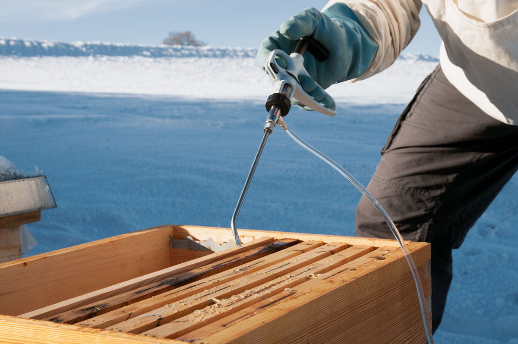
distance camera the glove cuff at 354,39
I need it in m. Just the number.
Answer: 1.101
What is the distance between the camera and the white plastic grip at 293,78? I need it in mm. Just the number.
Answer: 924
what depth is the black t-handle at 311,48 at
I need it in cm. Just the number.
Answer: 105.7
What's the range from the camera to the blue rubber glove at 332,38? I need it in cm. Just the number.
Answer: 104.7
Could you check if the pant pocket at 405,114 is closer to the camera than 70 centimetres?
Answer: No.
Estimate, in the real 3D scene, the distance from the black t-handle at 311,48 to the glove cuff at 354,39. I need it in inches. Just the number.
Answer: 3.4
